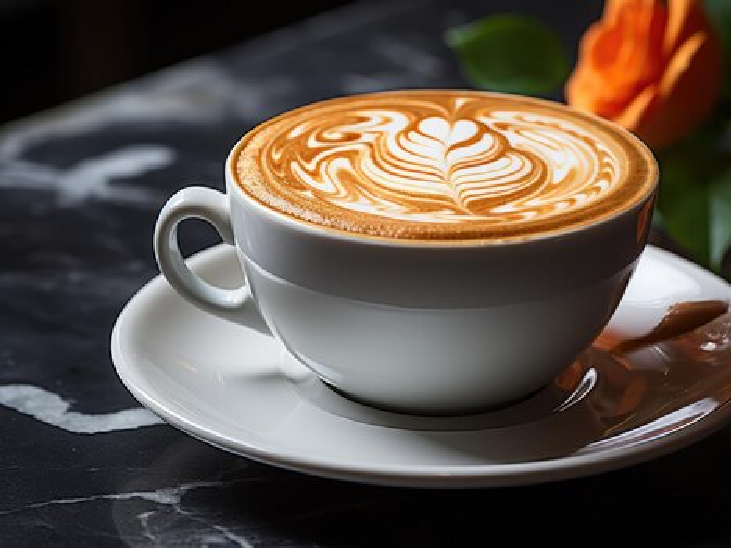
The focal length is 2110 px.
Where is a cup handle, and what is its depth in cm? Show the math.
Position in the image: (180, 269)
Endpoints: (174, 194), (255, 330)
Apparent size = √((255 - 174)² + (330 - 194)²) = 158 px
Actual size ≈ 3.9 cm
Depth = focal length × actual size / apparent size = 2110 × 3.9 / 158 = 52.1 cm
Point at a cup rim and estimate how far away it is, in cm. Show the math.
Position in the image: (438, 244)
Endpoints: (228, 191), (659, 181)
Apparent size = √((659 - 228)² + (191 - 181)²) = 431 px
Actual size ≈ 10.1 cm
Depth = focal length × actual size / apparent size = 2110 × 10.1 / 431 = 49.4 cm
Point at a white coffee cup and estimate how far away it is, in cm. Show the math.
Position in the image: (413, 297)
Endpoints: (164, 274), (609, 316)
Apparent size = √((609 - 164)² + (316 - 274)²) = 447 px
Actual size ≈ 10.2 cm
Depth = focal length × actual size / apparent size = 2110 × 10.2 / 447 = 48.1 cm
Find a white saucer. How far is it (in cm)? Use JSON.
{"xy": [450, 451], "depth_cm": 48.6}
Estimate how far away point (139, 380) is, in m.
0.499
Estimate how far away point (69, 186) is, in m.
0.682
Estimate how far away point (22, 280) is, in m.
0.612
